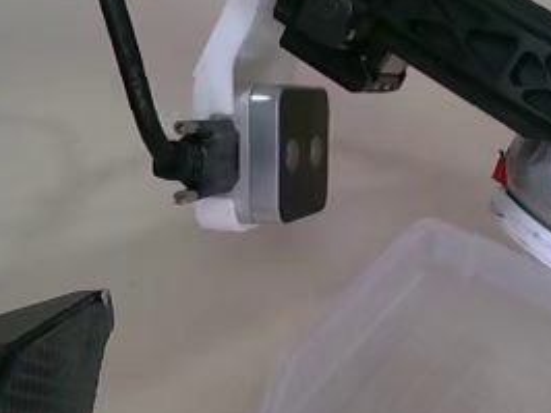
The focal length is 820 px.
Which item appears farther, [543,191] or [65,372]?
[543,191]

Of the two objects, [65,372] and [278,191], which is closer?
[65,372]

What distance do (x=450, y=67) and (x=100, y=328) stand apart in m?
0.125

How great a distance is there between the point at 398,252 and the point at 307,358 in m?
0.071

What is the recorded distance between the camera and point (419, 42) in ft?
0.655

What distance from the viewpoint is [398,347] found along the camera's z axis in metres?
0.303

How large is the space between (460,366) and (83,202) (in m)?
0.178

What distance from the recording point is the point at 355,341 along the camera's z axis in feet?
0.997

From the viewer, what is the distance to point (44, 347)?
0.082 meters

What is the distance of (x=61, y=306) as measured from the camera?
0.317 ft

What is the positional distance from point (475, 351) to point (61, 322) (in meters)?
0.238

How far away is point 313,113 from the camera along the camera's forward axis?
0.224m

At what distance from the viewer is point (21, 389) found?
0.250 ft

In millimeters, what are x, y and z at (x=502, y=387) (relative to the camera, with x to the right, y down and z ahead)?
(81, 65, 288)

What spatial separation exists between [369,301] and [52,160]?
6.69 inches

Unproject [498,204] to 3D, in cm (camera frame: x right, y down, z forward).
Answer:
(5.8, -0.1, 21.3)

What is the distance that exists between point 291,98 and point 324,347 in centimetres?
11.2

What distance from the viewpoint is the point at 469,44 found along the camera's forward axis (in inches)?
7.61

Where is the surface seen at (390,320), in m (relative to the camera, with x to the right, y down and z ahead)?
(0.044, 0.044, 0.314)

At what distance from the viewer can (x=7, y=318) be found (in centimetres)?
9.1
